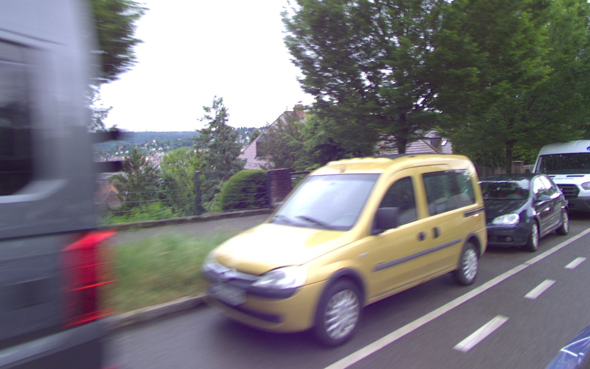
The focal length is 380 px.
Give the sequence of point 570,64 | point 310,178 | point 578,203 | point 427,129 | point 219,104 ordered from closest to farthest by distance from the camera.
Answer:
point 310,178 < point 427,129 < point 578,203 < point 570,64 < point 219,104

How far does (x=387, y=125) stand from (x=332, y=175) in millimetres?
3580

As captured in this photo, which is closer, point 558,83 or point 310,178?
point 310,178

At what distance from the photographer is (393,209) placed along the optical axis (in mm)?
4819

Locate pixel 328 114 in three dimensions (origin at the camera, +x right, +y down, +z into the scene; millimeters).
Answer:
(877, -1790, 9963)

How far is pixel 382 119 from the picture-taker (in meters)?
8.04

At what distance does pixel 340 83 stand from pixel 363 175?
4.78m

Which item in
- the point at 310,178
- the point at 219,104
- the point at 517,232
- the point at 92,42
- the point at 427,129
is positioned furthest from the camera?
the point at 219,104

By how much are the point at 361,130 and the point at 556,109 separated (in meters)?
10.6

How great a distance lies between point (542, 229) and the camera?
7.71m

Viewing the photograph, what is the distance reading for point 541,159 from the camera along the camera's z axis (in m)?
13.5

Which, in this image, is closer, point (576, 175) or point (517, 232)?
point (517, 232)

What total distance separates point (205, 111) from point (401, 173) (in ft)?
85.9

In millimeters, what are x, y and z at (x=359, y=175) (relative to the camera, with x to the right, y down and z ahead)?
(747, -114, 4479)

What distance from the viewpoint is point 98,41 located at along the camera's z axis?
1893 mm

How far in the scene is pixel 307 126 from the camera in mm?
14625

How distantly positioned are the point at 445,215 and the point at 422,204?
2.41 ft

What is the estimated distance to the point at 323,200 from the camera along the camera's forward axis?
5639 millimetres

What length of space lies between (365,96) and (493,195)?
3949 millimetres

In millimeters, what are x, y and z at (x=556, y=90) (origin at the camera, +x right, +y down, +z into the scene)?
(9259, -3250, 13831)

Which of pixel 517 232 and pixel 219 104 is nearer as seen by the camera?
pixel 517 232

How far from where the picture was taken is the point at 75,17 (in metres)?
1.81

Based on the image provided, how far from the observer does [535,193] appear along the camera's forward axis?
7.98 meters
